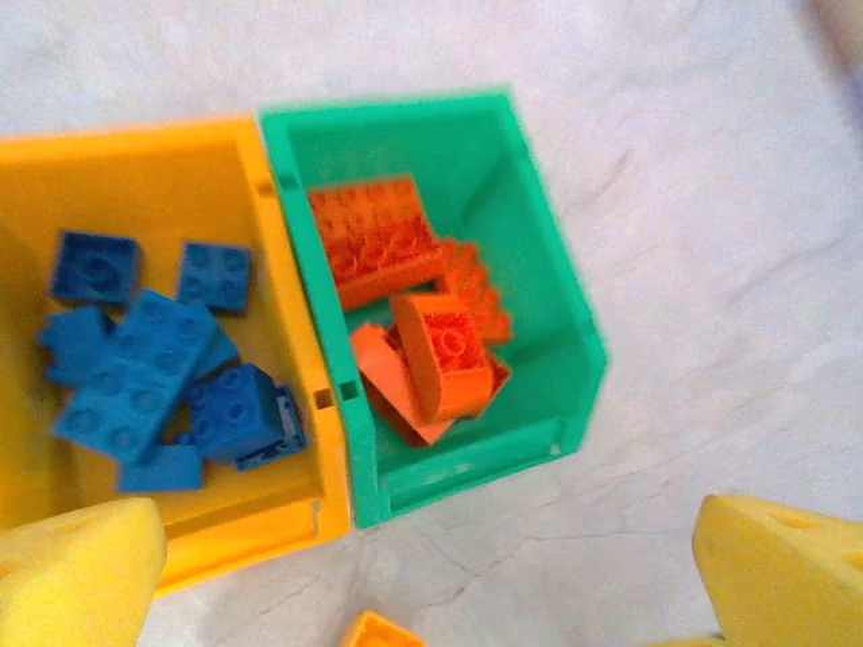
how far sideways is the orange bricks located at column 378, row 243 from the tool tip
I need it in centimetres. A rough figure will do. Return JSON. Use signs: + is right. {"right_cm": -2}
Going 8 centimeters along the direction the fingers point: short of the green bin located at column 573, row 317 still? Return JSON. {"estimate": true}
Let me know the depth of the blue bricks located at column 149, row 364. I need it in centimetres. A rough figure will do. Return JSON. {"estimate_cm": 21}
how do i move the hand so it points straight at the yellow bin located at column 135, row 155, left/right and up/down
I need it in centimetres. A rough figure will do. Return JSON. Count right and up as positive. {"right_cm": -11, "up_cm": 4}
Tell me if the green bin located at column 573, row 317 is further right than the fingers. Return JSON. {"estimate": true}
